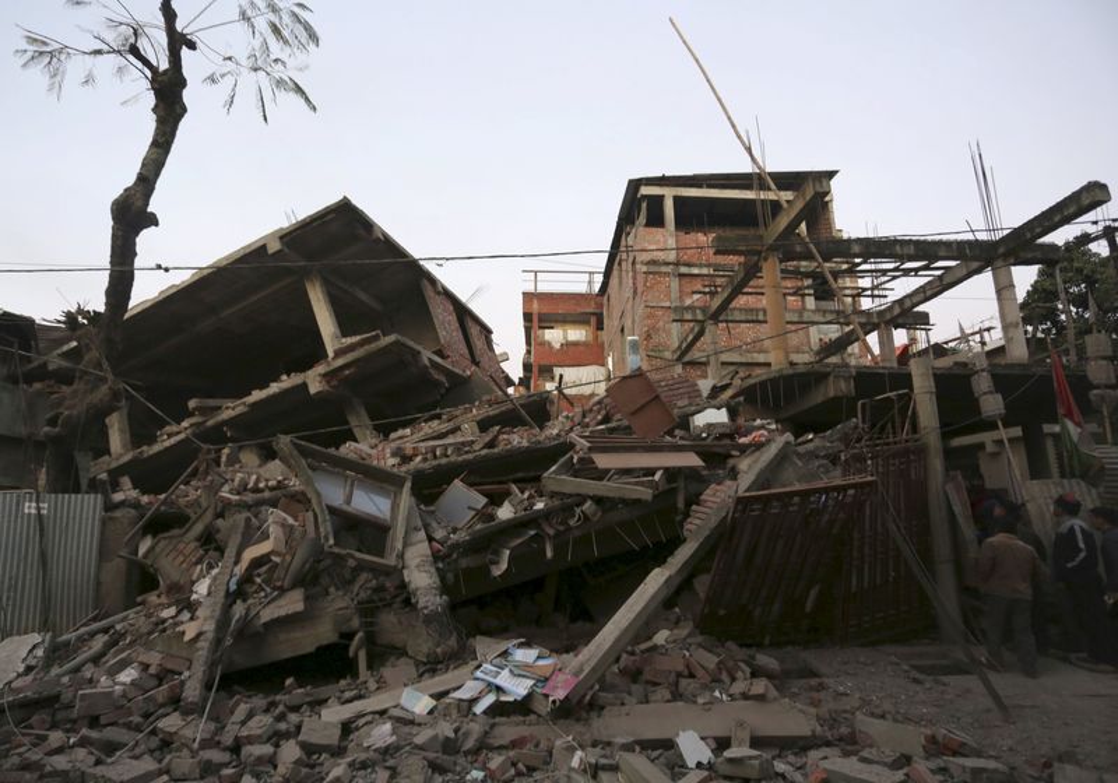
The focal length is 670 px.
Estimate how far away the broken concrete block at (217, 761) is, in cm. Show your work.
Edges: (196, 757), (232, 757)
Physical size ≈ 27.1 cm
Size in pixels = 232 - 196 = 36 px
Depth = focal length · physical size / size in pixels = 670 · 27.1 / 36 = 504.4 cm
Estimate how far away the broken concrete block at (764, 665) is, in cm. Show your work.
Edges: (750, 659), (782, 671)
Physical size ≈ 33.0 cm
Size in pixels = √((782 - 750)² + (671 - 659)²) = 34 px
Depth = focal length · physical size / size in pixels = 670 · 33.0 / 34 = 650.3 cm
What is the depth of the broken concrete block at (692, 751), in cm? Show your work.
Edges: (685, 729), (704, 768)
Physical size ≈ 31.7 cm
Size in pixels = √((704 - 685)² + (768 - 729)²) = 43 px
Depth = focal length · physical size / size in pixels = 670 · 31.7 / 43 = 493.9 cm
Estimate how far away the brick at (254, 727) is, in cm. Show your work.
Edges: (240, 729), (276, 729)
Physical size ≈ 28.8 cm
Size in pixels = 276 - 240 = 36 px
Depth = focal length · physical size / size in pixels = 670 · 28.8 / 36 = 536.0 cm
